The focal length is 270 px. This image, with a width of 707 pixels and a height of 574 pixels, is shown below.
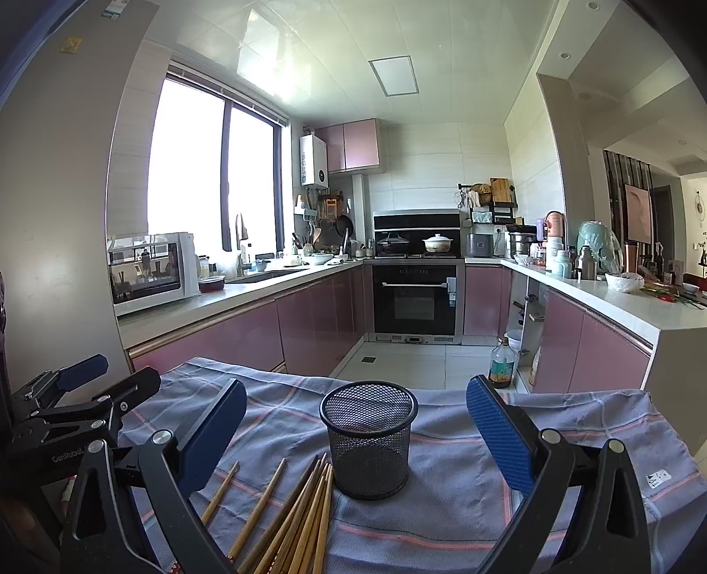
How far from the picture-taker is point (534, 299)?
4.577 feet

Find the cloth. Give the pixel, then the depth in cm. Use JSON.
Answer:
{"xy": [482, 471], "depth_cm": 22.9}

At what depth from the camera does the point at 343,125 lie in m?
2.420

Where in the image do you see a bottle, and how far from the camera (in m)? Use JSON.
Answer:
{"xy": [502, 364], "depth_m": 1.536}

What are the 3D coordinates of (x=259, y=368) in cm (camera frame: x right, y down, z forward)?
(-39.0, 25.8, 103.7)

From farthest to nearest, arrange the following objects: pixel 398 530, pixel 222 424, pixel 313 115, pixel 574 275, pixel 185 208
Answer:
1. pixel 313 115
2. pixel 185 208
3. pixel 574 275
4. pixel 398 530
5. pixel 222 424

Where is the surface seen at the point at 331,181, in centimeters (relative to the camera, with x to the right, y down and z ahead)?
(-26.0, -138.8, 280.1)

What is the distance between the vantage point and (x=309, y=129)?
2323 millimetres

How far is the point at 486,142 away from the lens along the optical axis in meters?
2.261

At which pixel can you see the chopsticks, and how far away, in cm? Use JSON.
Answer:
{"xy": [292, 517], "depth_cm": 19.2}

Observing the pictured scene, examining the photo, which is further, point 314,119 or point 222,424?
point 314,119

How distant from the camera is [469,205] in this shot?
245.8cm

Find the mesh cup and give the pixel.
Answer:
(369, 437)

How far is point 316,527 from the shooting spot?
18.3cm

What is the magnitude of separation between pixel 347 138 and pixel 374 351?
2159 millimetres

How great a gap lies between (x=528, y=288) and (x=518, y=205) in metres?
1.348

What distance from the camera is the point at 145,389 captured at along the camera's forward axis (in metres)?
0.122

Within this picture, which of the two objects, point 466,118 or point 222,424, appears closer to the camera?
point 222,424

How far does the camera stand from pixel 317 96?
1.802m

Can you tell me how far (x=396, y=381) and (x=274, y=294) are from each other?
108.9 cm

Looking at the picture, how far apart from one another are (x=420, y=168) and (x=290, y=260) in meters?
1.701
